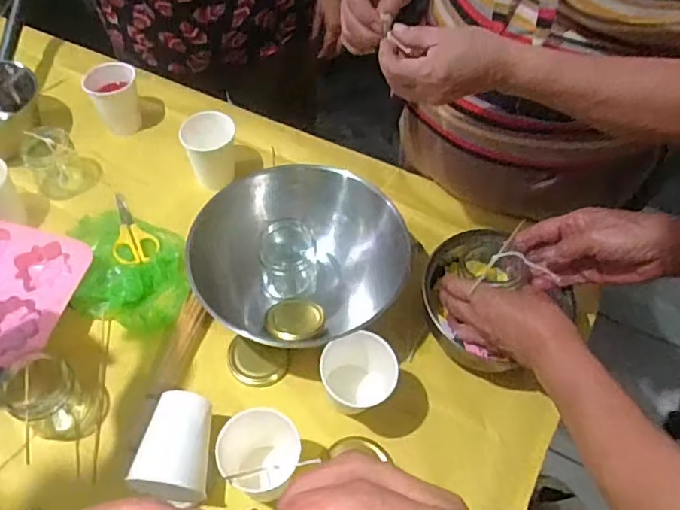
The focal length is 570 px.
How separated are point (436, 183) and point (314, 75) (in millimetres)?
451

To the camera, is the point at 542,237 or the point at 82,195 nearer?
the point at 542,237

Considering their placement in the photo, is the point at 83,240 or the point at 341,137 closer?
the point at 83,240

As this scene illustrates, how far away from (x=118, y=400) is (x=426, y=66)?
458 millimetres

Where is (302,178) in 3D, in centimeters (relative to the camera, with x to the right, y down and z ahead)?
(-4.2, -8.3, 61.8)

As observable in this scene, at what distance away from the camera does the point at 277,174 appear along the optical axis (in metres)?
0.619

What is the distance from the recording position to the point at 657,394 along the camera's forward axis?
4.007 ft

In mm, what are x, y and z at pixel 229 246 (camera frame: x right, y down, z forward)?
(-127, -10, 640)

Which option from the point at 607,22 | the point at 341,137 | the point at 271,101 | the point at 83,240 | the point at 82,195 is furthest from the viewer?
the point at 341,137

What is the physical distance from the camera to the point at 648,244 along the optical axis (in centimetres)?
53.2

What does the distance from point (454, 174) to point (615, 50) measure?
0.225 meters

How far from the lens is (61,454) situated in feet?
1.840

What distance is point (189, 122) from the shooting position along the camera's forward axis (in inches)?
27.98

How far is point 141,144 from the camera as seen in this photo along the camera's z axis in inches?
31.53

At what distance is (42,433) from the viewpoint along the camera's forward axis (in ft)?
1.867

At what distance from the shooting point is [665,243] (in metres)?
0.526

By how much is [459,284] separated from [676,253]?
190mm

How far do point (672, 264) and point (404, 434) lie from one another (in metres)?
0.296

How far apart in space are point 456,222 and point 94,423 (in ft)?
1.598

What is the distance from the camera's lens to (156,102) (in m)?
0.833

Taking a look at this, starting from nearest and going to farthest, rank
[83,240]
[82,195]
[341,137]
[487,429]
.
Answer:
[487,429] → [83,240] → [82,195] → [341,137]

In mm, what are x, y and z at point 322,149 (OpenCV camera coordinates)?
(-25, -148, 797)

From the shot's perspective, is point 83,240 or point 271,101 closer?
point 83,240
